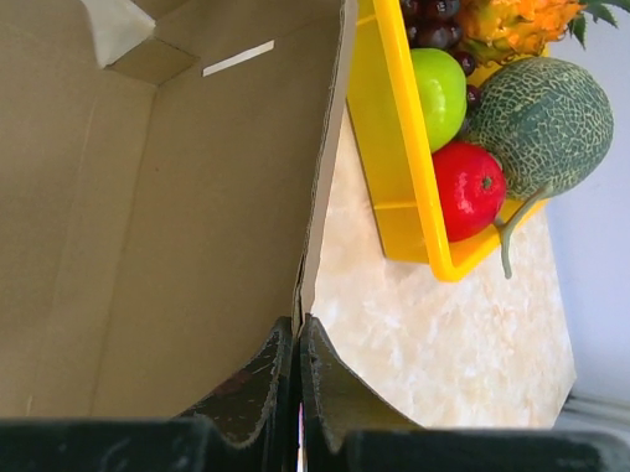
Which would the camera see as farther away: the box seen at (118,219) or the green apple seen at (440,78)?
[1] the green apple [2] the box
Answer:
[1] the green apple
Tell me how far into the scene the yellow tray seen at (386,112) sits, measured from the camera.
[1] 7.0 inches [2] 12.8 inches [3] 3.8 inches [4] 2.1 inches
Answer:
[2] 12.8 inches
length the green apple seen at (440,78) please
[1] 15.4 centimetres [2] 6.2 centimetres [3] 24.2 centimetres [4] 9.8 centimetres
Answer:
[2] 6.2 centimetres
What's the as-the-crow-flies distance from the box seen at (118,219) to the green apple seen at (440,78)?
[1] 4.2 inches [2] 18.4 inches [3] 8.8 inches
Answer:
[3] 8.8 inches
